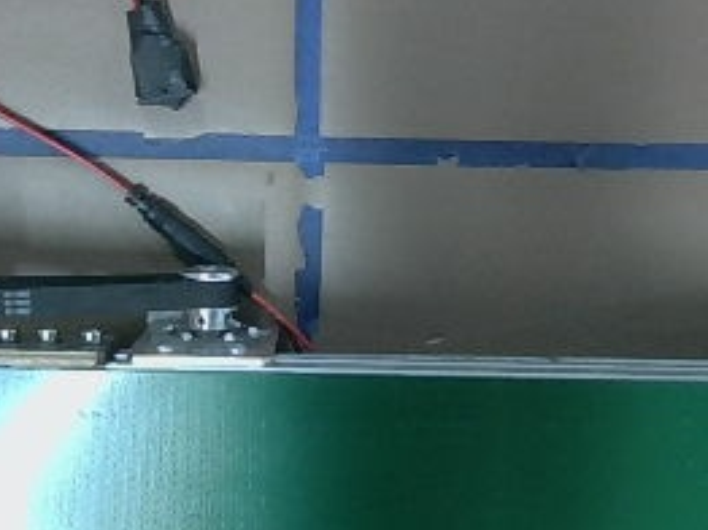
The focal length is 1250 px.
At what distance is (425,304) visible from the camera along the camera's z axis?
1.615 ft

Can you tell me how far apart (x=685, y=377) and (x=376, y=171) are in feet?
0.461

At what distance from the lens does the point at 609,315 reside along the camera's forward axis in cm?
49.5

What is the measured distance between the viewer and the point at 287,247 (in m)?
0.488

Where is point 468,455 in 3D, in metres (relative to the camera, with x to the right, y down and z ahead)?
(0.039, 0.065, 0.425)

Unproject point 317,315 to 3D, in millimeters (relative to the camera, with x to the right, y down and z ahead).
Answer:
(-14, 20, 492)

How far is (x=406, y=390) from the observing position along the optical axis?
0.422m

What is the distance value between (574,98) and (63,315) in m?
0.207

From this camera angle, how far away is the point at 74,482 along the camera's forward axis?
426mm

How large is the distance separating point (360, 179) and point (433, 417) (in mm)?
107

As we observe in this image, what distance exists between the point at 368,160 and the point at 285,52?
5.1cm

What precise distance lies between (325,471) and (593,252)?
0.143 m

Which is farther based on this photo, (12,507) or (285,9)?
(285,9)

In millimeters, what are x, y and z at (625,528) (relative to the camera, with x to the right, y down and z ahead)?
(94, 91, 429)

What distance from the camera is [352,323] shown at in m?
0.493

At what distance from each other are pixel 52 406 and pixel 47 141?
11.1 cm

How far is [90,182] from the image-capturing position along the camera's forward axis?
18.98 inches

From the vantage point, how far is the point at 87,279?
447 millimetres

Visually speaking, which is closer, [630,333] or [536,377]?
[536,377]

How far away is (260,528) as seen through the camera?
1.407 feet
